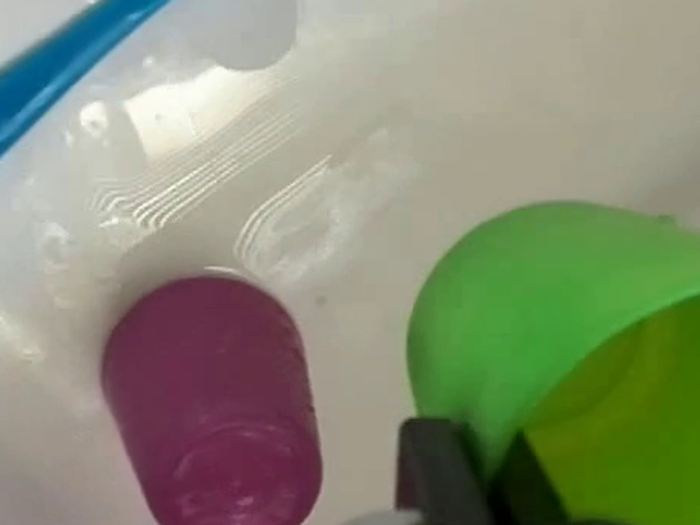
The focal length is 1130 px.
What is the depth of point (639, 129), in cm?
41.0
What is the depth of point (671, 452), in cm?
21.2
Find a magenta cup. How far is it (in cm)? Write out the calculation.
Location: (203, 349)
Edge pixels: (121, 436), (309, 389)
Size in pixels = √((309 - 121)² + (436 - 389)²) = 194 px
Physical size ≈ 6.4 cm
Depth = focal length · physical size / size in pixels = 1130 · 6.4 / 194 = 37.3 cm
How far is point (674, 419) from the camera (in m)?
0.214
